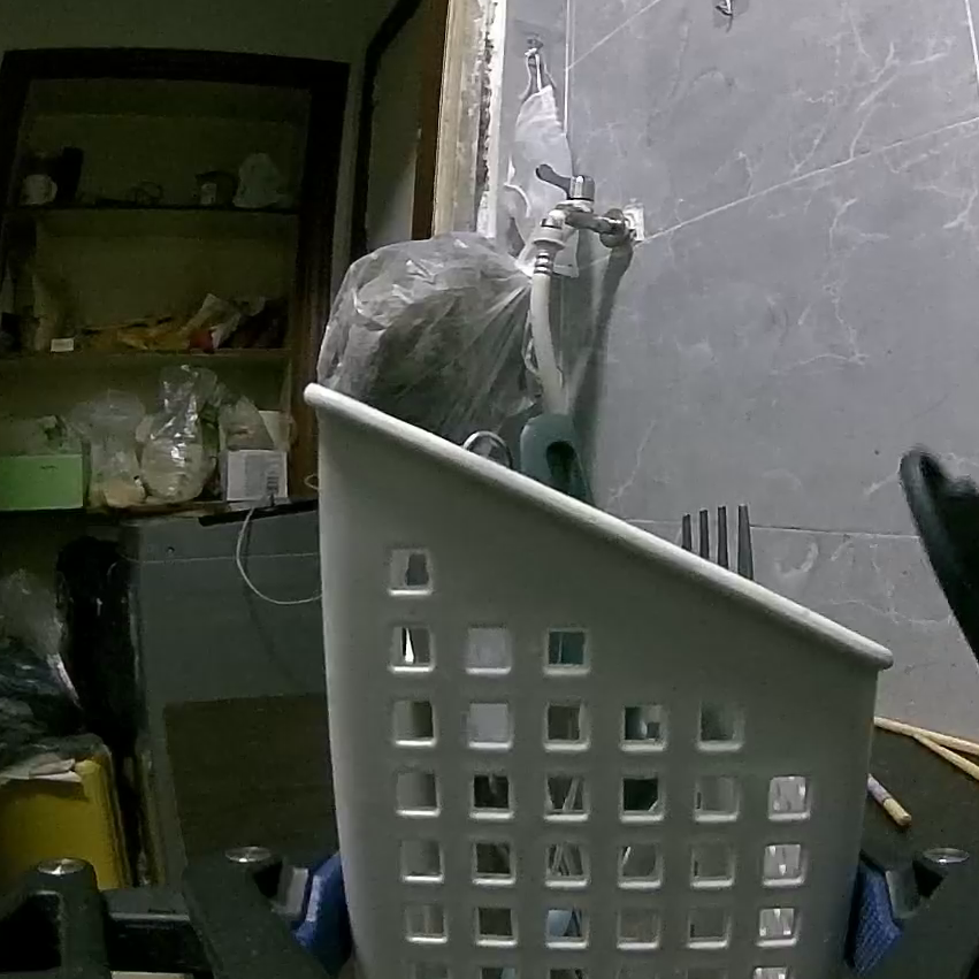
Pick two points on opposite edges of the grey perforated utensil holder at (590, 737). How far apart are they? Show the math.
True size ≈ 6.7 cm
Edges: (330, 716), (870, 720)
Apparent size = √((870 - 330)² + (720 - 716)²) = 540 px
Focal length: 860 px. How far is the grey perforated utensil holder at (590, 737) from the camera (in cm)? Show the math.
Distance = focal length × true size / apparent size = 860 × 6.7 / 540 = 10.7 cm
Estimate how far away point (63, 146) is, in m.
1.666
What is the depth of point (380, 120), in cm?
177.5
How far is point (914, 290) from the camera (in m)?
0.566
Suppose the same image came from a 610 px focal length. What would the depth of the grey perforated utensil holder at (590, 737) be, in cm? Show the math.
Distance = focal length × true size / apparent size = 610 × 6.7 / 540 = 7.6 cm
